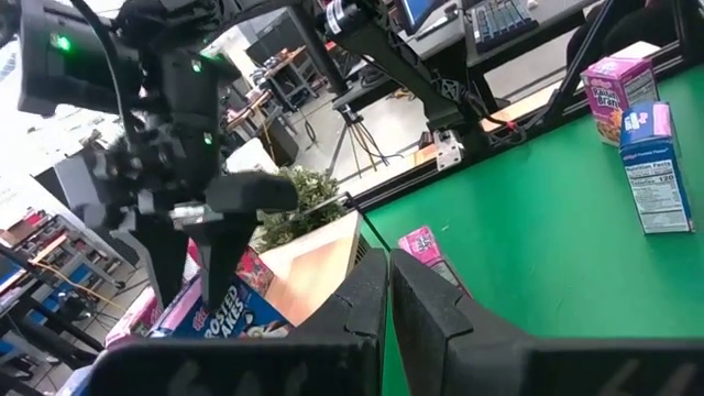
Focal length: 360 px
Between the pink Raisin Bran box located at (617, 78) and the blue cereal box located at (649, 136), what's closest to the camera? The blue cereal box
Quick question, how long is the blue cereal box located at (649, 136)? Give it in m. 0.141 m
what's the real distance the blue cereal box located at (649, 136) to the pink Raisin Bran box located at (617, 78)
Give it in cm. 14.9 cm
